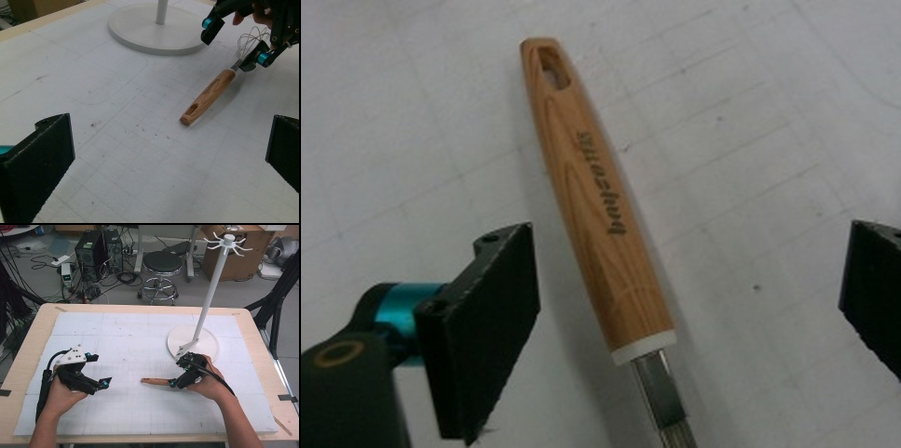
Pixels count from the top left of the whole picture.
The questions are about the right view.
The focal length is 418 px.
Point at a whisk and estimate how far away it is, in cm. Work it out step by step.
Position in the image: (599, 205)
Endpoints: (577, 262), (642, 238)
Size in pixels = sqrt((642 - 577)^2 + (262 - 238)^2) = 69 px
Real size ≈ 2.1 cm
Distance = focal length * real size / size in pixels = 418 * 2.1 / 69 = 12.7 cm
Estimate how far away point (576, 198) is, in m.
0.128
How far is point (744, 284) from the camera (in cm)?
14.2
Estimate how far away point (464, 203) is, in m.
0.152
